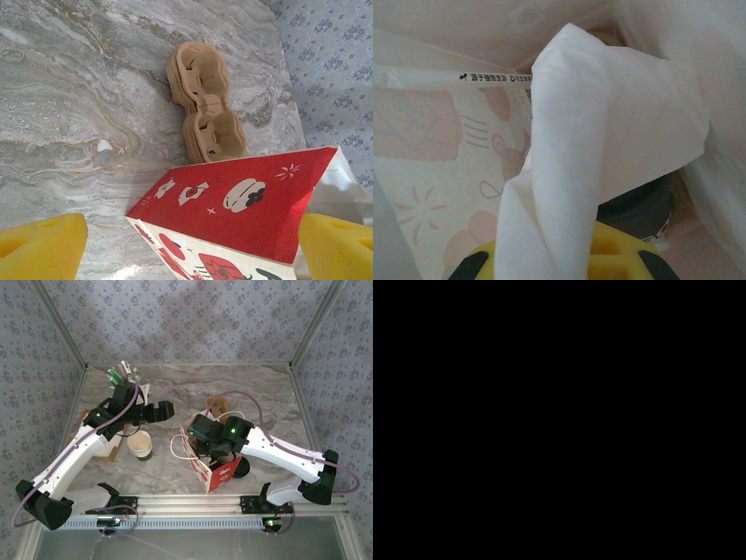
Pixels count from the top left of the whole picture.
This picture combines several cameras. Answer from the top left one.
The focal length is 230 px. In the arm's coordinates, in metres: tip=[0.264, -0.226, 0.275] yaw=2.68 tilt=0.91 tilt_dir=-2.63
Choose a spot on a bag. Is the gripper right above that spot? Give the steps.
Bag: at (244, 204)
Going straight down, the gripper lands at: (75, 209)
Gap right in the image ≈ 0.090 m
Gap up in the image ≈ 0.008 m
Image right, in the arm's axes = (cos(yaw), sin(yaw)) = (cos(2.68), sin(2.68)) = (-0.895, 0.445)
Image up, in the arm's axes = (-sin(yaw), cos(yaw)) = (-0.445, -0.895)
Move = gap right * image right + gap up * image up = 0.090 * (-0.895, 0.445) + 0.008 * (-0.445, -0.895) = (-0.084, 0.033) m
New position = tip + move = (0.264, -0.226) + (-0.084, 0.033) = (0.180, -0.193) m
Length of the move = sqrt((-0.084)^2 + 0.033^2) = 0.090 m
Lined up (within 0.02 m)? 0.090 >= 0.02, so no
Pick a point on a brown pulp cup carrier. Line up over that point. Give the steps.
Brown pulp cup carrier: at (204, 105)
Going straight down, the gripper lands at: (75, 209)
Gap right in the image ≈ 0.159 m
Gap up in the image ≈ 0.161 m
Image right, in the arm's axes = (cos(yaw), sin(yaw)) = (cos(2.68), sin(2.68)) = (-0.895, 0.445)
Image up, in the arm's axes = (-sin(yaw), cos(yaw)) = (-0.445, -0.895)
Move = gap right * image right + gap up * image up = 0.159 * (-0.895, 0.445) + 0.161 * (-0.445, -0.895) = (-0.214, -0.073) m
New position = tip + move = (0.264, -0.226) + (-0.214, -0.073) = (0.050, -0.299) m
Length of the move = sqrt((-0.214)^2 + (-0.073)^2) = 0.226 m
Lined up already (within 0.02 m)? 0.226 >= 0.02, so no
